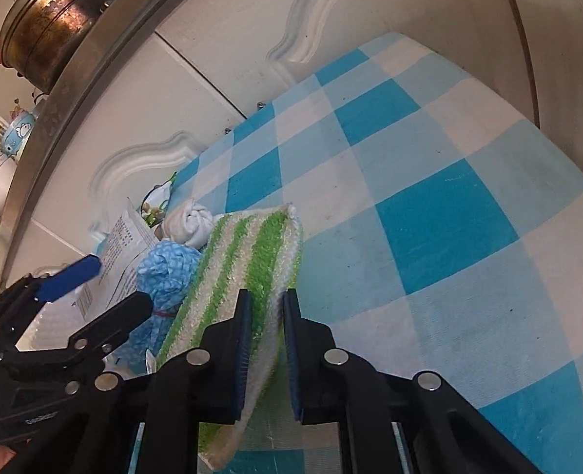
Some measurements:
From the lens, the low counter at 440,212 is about 0.13 meters away.
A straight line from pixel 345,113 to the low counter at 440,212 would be 0.13 meters long.
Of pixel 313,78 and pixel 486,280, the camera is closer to pixel 486,280.
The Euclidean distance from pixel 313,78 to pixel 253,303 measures 0.26 meters.
